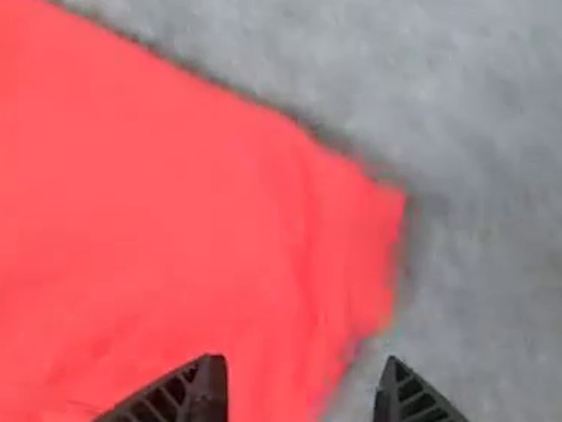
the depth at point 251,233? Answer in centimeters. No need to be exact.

approximately 26 centimeters

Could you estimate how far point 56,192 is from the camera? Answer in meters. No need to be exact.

approximately 0.25 meters

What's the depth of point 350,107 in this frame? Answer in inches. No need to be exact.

approximately 11 inches

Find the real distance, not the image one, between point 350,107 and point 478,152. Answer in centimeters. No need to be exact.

approximately 5 centimeters

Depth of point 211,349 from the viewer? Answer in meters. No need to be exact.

approximately 0.25 meters

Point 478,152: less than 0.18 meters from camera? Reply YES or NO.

NO

